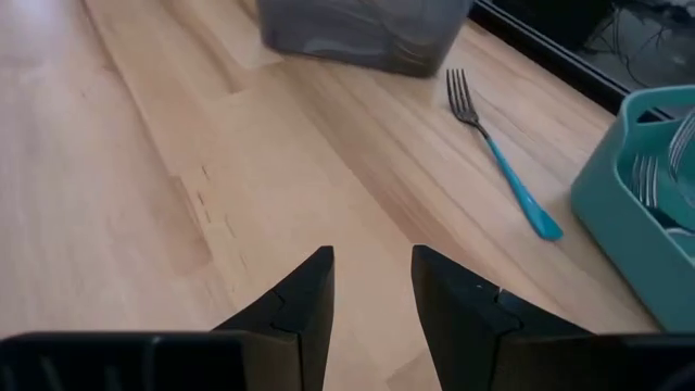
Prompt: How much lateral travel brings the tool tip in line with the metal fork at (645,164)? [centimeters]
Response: Right: 22.4 centimeters.

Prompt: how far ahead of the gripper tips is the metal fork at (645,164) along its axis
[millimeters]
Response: Approx. 169 millimeters.

